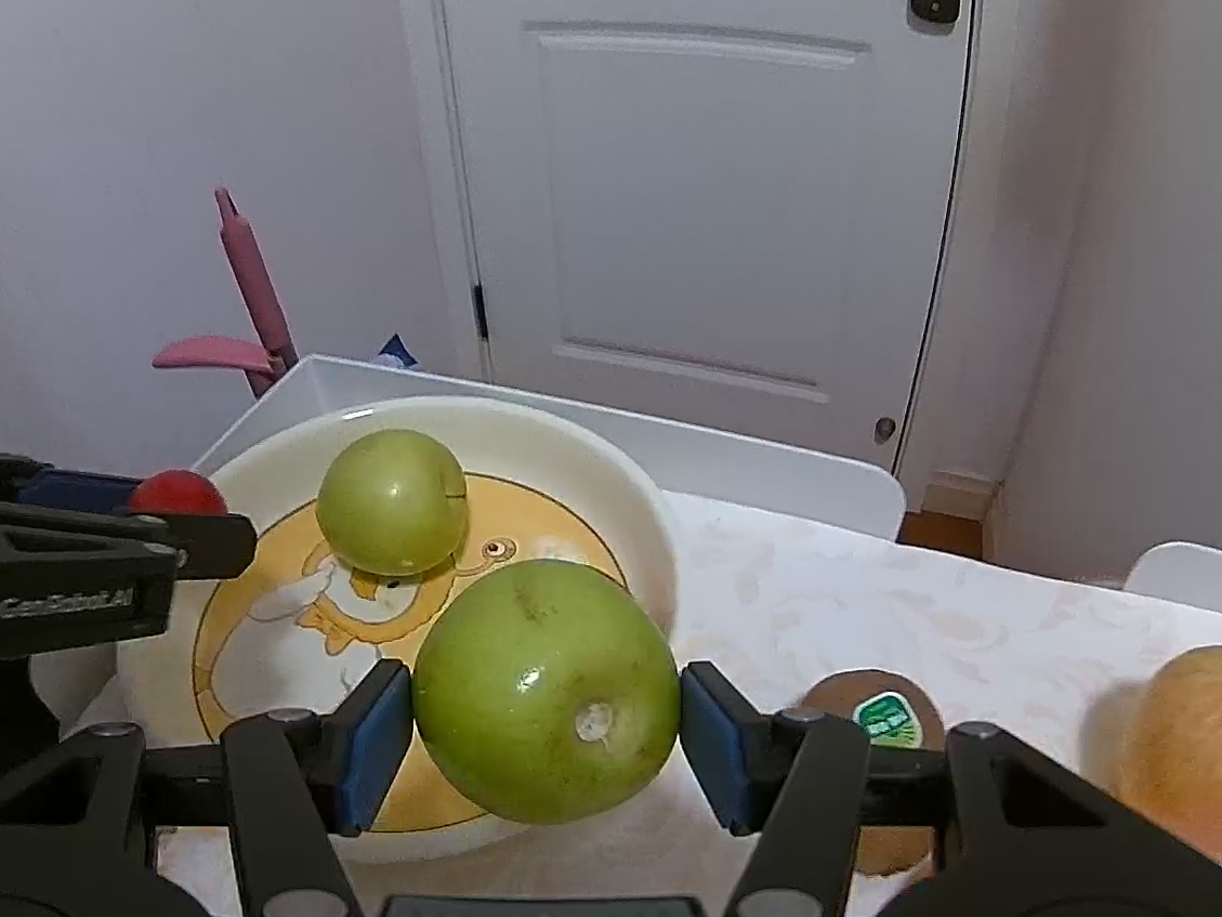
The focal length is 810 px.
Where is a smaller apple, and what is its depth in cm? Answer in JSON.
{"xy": [390, 499], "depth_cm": 27.7}
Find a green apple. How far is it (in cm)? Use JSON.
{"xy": [546, 693], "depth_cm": 11.9}
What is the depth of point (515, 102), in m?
1.14
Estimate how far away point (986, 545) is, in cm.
123.6
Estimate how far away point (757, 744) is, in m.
0.10
